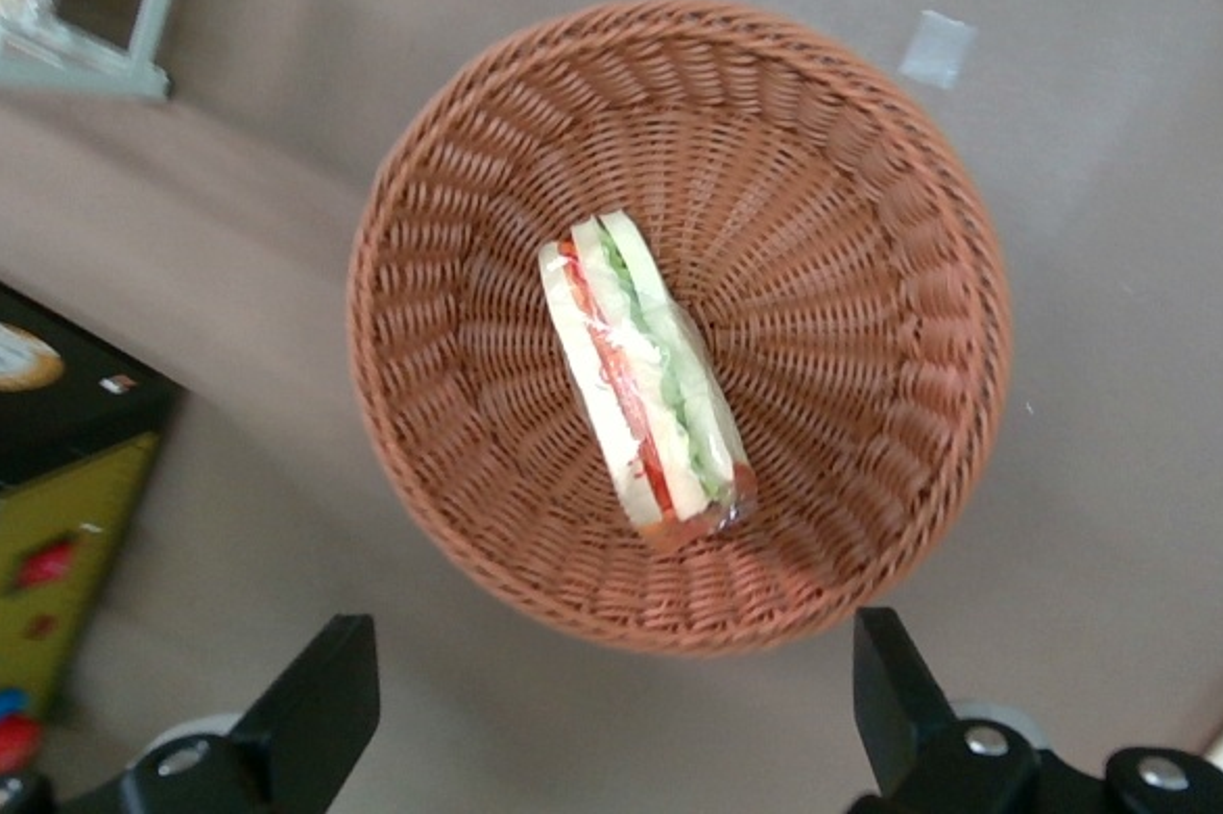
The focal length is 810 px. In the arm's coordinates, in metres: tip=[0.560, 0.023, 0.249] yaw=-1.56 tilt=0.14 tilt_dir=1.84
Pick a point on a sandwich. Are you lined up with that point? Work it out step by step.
Sandwich: pixel (645, 389)
Spot straight below the gripper: (689, 378)
Gap right in the image ≈ -0.017 m
Gap up in the image ≈ -0.004 m
Image right, in the arm's axes = (cos(yaw), sin(yaw)) = (cos(-1.56), sin(-1.56)) = (0.011, -1.000)
Image up, in the arm's axes = (-sin(yaw), cos(yaw)) = (1.000, 0.011)
Move = gap right × image right + gap up × image up = -0.017 × (0.011, -1.000) + (-0.004) × (1.000, 0.011) = (-0.004, 0.017) m
Goal = tip + move = (0.560, 0.023) + (-0.004, 0.017) = (0.556, 0.040) m
Distance to move = √((-0.004)² + 0.017²) = 0.017 m
Lined up (within 0.02 m)? 0.017 < 0.02, so yes
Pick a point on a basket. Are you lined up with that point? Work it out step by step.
Basket: pixel (885, 301)
Spot straight below the gripper: (689, 378)
Gap right in the image ≈ 0.085 m
Gap up in the image ≈ 0.017 m
Image right, in the arm's axes = (cos(yaw), sin(yaw)) = (cos(-1.56), sin(-1.56)) = (0.011, -1.000)
Image up, in the arm's axes = (-sin(yaw), cos(yaw)) = (1.000, 0.011)
Move = gap right × image right + gap up × image up = 0.085 × (0.011, -1.000) + 0.017 × (1.000, 0.011) = (0.018, -0.085) m
Goal = tip + move = (0.560, 0.023) + (0.018, -0.085) = (0.578, -0.062) m
Distance to move = √(0.018² + (-0.085)²) = 0.087 m
Lined up (within 0.02 m)? 0.087 ≥ 0.02, so no
